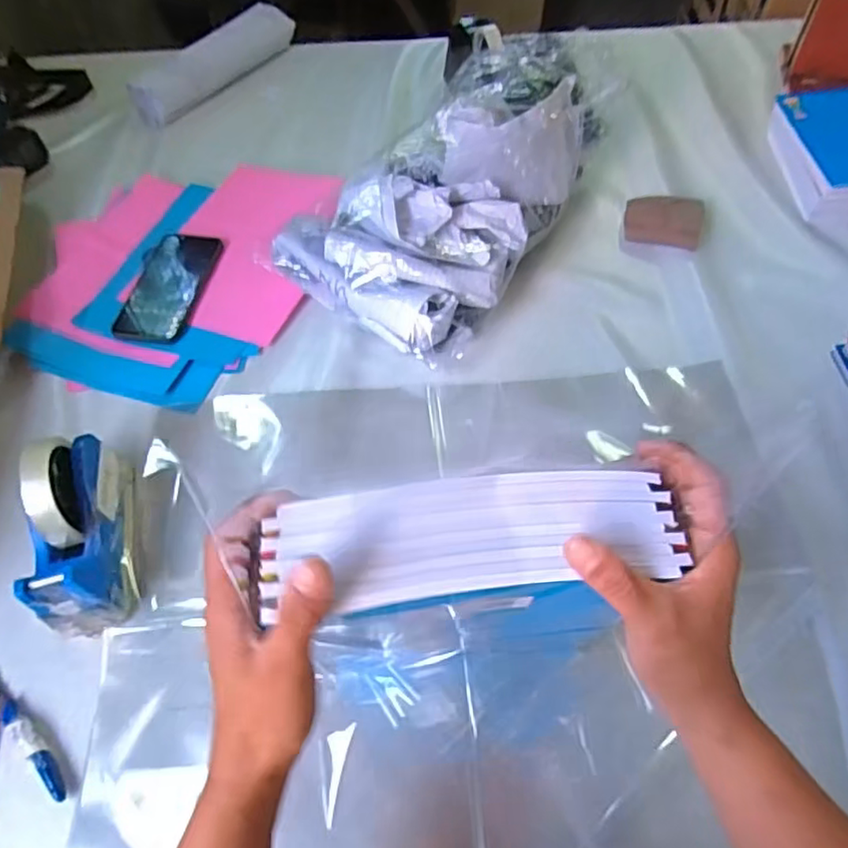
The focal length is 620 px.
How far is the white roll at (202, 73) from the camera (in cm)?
99.7
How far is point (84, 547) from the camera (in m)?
0.496
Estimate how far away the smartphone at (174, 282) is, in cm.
75.8
